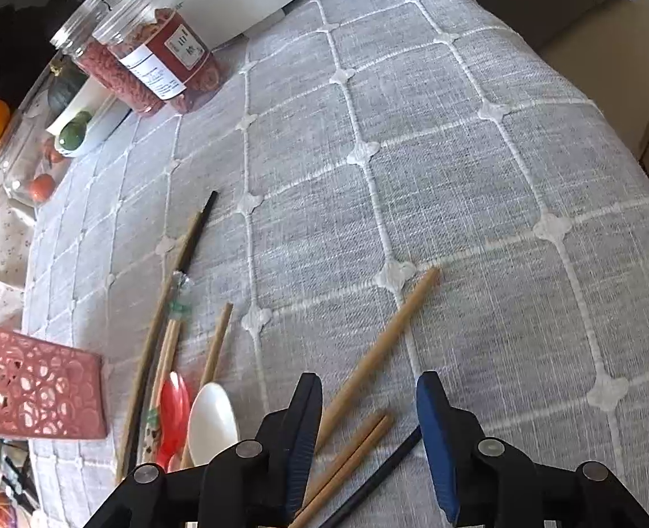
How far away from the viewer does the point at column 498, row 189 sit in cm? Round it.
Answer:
14 centimetres
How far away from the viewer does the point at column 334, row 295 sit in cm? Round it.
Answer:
16 centimetres
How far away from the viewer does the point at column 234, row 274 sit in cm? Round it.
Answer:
19 centimetres
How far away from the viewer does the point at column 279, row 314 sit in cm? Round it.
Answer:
17 centimetres
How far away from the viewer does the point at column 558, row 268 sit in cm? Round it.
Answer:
12 centimetres
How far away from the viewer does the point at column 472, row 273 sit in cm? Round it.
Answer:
13 centimetres
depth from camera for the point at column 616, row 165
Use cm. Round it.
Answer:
12 centimetres
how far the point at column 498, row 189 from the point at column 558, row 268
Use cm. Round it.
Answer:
4 centimetres
